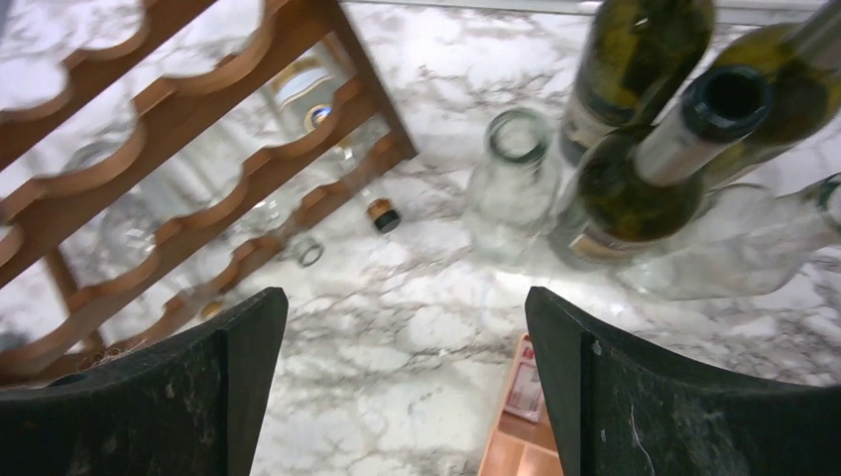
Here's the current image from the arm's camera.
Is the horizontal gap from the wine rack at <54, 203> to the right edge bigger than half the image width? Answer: Yes.
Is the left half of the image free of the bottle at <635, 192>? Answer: Yes.
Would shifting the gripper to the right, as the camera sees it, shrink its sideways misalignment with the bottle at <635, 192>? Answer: Yes.
